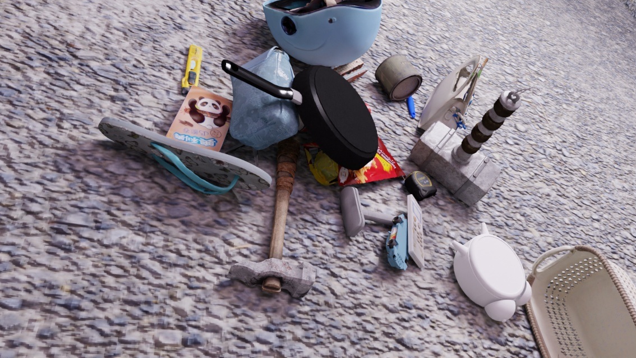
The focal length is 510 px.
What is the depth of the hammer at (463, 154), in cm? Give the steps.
Opposite edges: (524, 89), (445, 187)
Actual span parallel to the image plane ≈ 24.0 cm
Span in pixels = sqrt((524 - 445)^2 + (187 - 89)^2) = 126 px
Distance = focal length * actual span / span in pixels = 510 * 24.0 / 126 = 97.1 cm
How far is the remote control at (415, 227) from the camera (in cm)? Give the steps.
Opposite edges: (413, 196), (416, 265)
Actual span parallel to the image plane ≈ 12.5 cm
Span in pixels = sqrt((416 - 413)^2 + (265 - 196)^2) = 69 px
Distance = focal length * actual span / span in pixels = 510 * 12.5 / 69 = 92.4 cm
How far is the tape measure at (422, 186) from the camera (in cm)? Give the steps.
Opposite edges: (410, 173), (428, 197)
Actual span parallel to the image plane ≈ 6.0 cm
Span in pixels = sqrt((428 - 410)^2 + (197 - 173)^2) = 30 px
Distance = focal length * actual span / span in pixels = 510 * 6.0 / 30 = 102.0 cm
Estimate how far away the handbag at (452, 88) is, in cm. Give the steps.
Opposite edges: (478, 55), (453, 128)
Actual span parallel to the image plane ≈ 17.9 cm
Span in pixels = sqrt((478 - 453)^2 + (128 - 55)^2) = 77 px
Distance = focal length * actual span / span in pixels = 510 * 17.9 / 77 = 118.6 cm
